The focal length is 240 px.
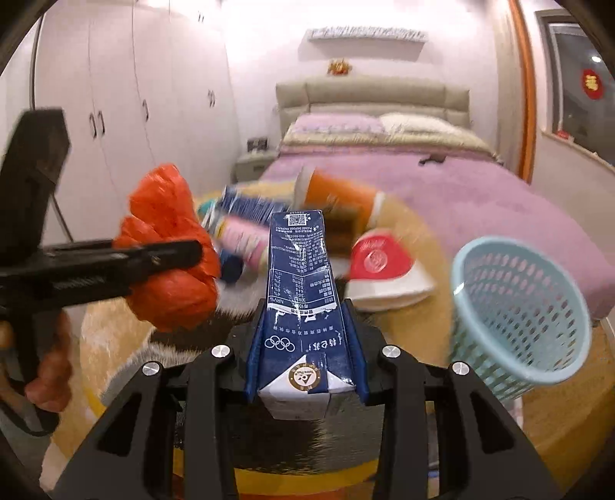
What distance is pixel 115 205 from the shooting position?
0.914m

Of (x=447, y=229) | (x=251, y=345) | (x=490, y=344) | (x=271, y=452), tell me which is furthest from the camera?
(x=447, y=229)

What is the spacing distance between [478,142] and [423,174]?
3.014 ft

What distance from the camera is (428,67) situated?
1598mm

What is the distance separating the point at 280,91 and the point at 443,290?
227.0cm

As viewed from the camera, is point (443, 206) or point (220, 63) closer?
point (443, 206)

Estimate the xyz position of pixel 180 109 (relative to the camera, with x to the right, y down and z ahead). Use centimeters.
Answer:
(-92.3, -101.8, 131.6)

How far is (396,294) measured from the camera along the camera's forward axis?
0.681 feet

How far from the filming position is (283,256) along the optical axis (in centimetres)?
14.1

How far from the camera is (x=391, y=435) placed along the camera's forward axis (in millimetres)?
43

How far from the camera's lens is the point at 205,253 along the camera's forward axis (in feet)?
0.551

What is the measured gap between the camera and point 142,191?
0.157 meters

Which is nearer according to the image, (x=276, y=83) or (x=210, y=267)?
(x=210, y=267)

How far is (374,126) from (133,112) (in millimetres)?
1611

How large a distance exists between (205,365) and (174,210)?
0.462 feet

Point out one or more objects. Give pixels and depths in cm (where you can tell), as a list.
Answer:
- light blue perforated basket (531, 308)
- orange tube (338, 192): 29.8 cm
- dark blue milk carton (300, 277): 12.7 cm

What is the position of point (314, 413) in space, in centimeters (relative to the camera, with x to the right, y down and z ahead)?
(0.3, 7.3, 8.7)

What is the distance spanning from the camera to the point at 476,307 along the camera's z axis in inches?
14.47
